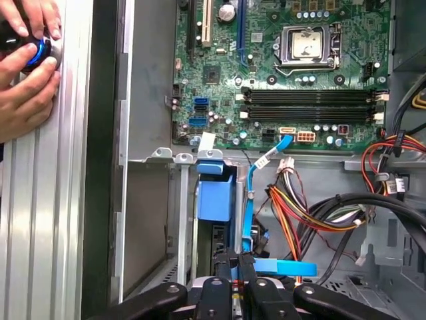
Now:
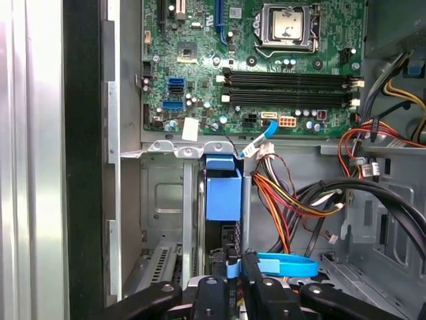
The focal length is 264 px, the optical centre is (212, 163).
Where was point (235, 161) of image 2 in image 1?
[224, 166]
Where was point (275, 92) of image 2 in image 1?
[294, 108]
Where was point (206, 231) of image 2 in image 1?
[199, 229]
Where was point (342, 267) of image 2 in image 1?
[369, 292]
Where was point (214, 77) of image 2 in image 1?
[235, 95]
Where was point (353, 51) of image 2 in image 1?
[377, 65]
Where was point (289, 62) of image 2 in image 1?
[309, 79]
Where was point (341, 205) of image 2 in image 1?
[359, 222]
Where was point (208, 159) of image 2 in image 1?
[200, 164]
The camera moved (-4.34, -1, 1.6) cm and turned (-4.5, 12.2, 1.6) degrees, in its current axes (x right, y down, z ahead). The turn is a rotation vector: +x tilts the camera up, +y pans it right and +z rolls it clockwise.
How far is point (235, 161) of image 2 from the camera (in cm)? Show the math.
In image 1: (224, 166)
Lens distortion: small
Without the rotation = (224, 166) rotated by (4.5, -12.2, -1.6) degrees = (167, 146)
Disparity in x = 167 - 235 = -68 px
Pixels from centre = 167 - 212 = -45 px
Depth = (focal length * move right - pixels from centre * move ahead) / disparity = (264 * (-4.34) - (-45) * 1.6) / (-68) = (-1145.76 - (-72)) / (-68) = -1073.76 / (-68) = 15.8 cm
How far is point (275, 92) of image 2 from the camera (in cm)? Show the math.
In image 1: (294, 108)
Lens distortion: small
Without the rotation = (294, 108) rotated by (4.5, -12.2, -1.6) degrees = (235, 87)
Disparity in x = 235 - 275 = -40 px
Pixels from centre = 235 - 212 = 23 px
Depth = (focal length * move right - pixels from centre * move ahead) / disparity = (264 * (-4.34) - 23 * 1.6) / (-40) = (-1145.76 - 36.8) / (-40) = -1182.56 / (-40) = 29.6 cm
